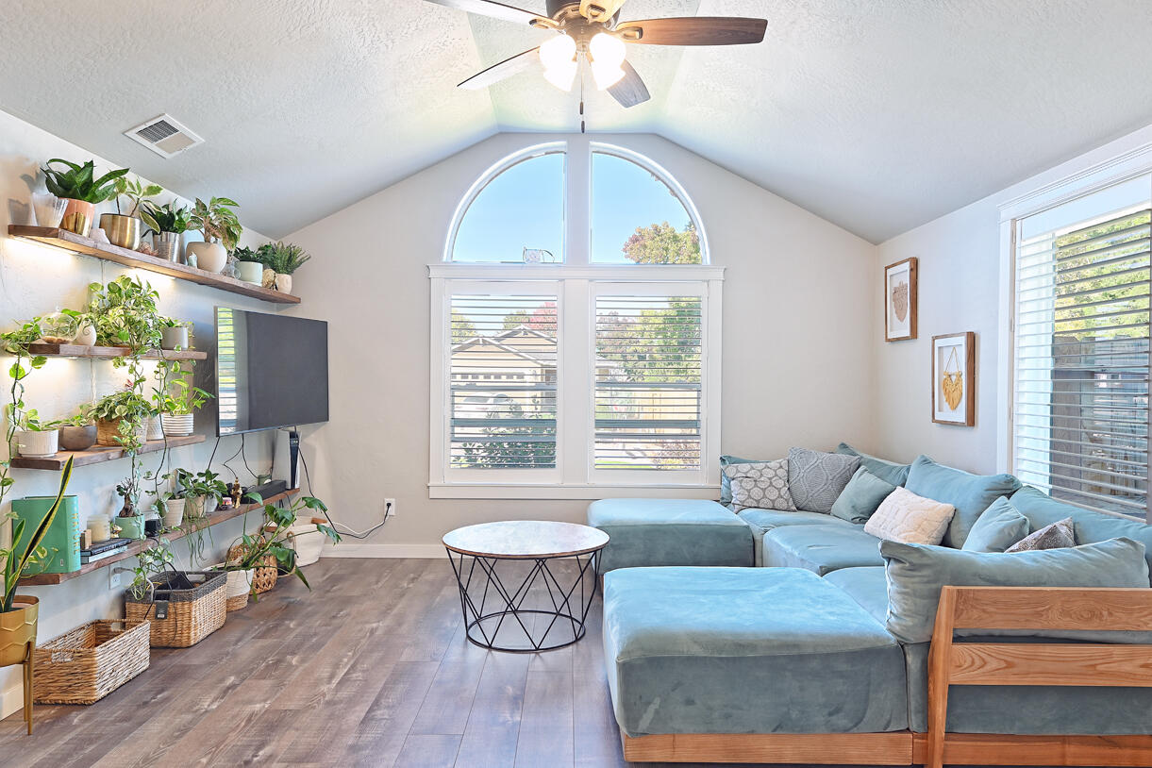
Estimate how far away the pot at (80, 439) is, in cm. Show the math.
Edges: (59, 437), (96, 437)
True span ≈ 15.4 cm
Span in the image = 96 - 59 = 37 px
Focal length ≈ 740 px
Depth = focal length × true span / span in the image = 740 × 15.4 / 37 = 308.0 cm
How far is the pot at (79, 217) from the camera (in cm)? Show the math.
Edges: (83, 200), (75, 233)
True span ≈ 13.6 cm
Span in the image = √((83 - 75)² + (233 - 200)²) = 34 px
Depth = focal length × true span / span in the image = 740 × 13.6 / 34 = 296.0 cm
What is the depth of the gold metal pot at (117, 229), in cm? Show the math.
Edges: (99, 226), (140, 226)
True span ≈ 18.3 cm
Span in the image = 140 - 99 = 41 px
Depth = focal length × true span / span in the image = 740 × 18.3 / 41 = 330.3 cm
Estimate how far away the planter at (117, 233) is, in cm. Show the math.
Edges: (99, 226), (140, 226)
True span ≈ 18.3 cm
Span in the image = 140 - 99 = 41 px
Depth = focal length × true span / span in the image = 740 × 18.3 / 41 = 330.3 cm
